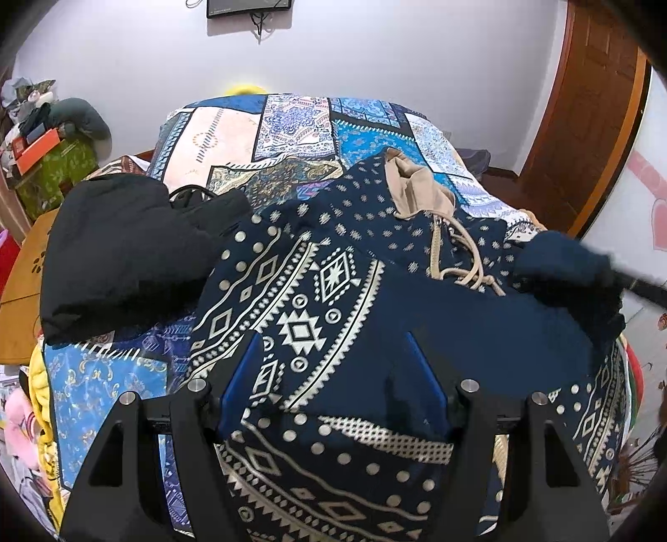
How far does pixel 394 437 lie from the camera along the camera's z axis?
5.42 inches

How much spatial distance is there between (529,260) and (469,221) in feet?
0.383

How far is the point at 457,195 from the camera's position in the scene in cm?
46.1

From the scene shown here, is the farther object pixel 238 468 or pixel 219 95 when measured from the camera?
pixel 219 95

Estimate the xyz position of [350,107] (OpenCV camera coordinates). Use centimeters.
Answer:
(4.3, -40.7, 54.8)

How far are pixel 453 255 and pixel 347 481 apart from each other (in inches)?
9.83

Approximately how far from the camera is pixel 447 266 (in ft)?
0.864

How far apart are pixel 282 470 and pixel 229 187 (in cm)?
39.6

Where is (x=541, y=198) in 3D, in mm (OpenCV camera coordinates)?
(1619, -559, 1450)

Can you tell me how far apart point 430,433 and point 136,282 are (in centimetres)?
24.6

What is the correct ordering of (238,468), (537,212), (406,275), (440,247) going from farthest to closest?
(537,212)
(440,247)
(406,275)
(238,468)

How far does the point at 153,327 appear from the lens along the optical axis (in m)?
0.204

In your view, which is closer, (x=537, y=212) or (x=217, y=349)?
(x=217, y=349)

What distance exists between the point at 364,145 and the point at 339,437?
21.12 inches

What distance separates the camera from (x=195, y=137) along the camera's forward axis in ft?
1.324

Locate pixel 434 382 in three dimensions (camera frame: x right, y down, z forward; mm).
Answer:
(34, 37, 76)

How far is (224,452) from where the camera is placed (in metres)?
0.128

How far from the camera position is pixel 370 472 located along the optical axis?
0.120 meters

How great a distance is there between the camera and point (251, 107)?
1.687 ft

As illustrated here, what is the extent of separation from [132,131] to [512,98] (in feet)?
8.051

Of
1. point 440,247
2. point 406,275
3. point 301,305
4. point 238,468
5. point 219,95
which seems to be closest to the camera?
point 238,468

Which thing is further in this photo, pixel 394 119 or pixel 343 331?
pixel 394 119

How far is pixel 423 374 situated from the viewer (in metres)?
0.083
